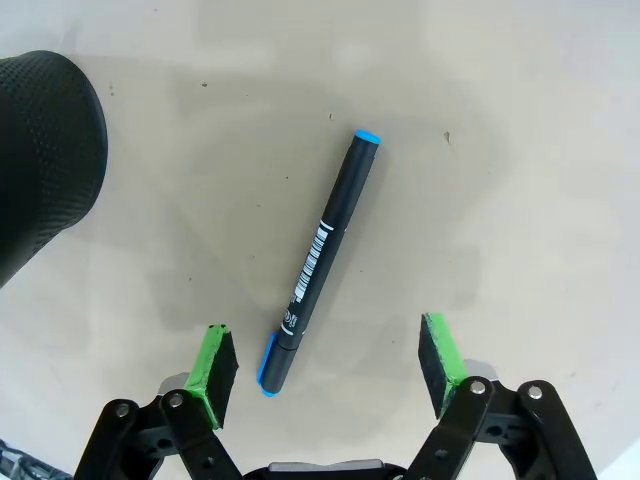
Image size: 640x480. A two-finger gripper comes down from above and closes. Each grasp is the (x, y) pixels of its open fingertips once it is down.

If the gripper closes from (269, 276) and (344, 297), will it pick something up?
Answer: Yes

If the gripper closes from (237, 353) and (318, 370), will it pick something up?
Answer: No

